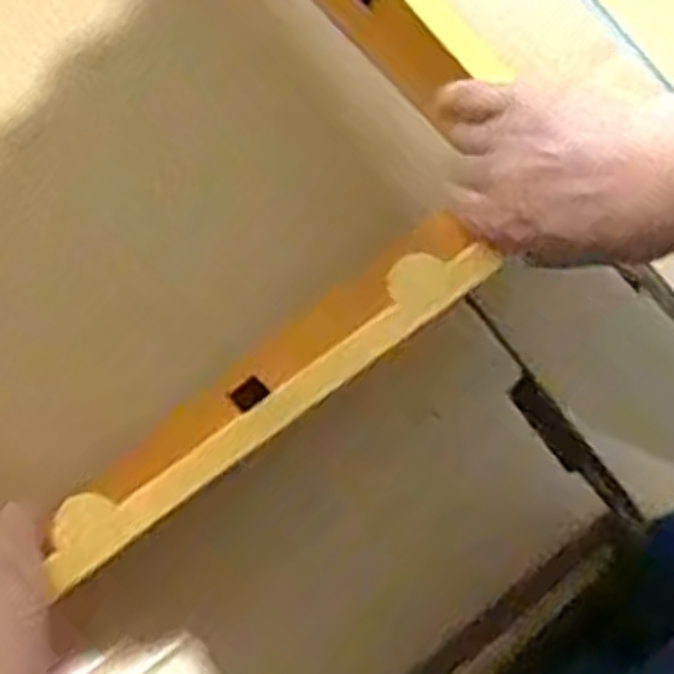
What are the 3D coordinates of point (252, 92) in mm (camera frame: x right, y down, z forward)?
(-46, -135, 556)

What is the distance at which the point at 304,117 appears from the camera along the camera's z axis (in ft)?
1.822

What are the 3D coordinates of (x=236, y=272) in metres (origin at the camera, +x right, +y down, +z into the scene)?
(-0.055, -0.036, 0.559)

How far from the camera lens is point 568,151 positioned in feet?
1.448

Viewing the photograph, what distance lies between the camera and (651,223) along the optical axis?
17.22 inches

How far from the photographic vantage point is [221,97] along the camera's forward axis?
0.557m

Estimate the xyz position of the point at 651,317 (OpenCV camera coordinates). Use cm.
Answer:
(16.5, -1.4, 58.2)

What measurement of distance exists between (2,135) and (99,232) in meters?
0.081

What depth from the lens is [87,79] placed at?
56.2 cm

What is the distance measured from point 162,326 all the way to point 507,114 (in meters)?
0.214

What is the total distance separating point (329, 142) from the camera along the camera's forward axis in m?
0.555

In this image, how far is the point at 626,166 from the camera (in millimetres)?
432

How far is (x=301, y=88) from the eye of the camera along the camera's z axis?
555mm

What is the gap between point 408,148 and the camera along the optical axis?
55.8 cm
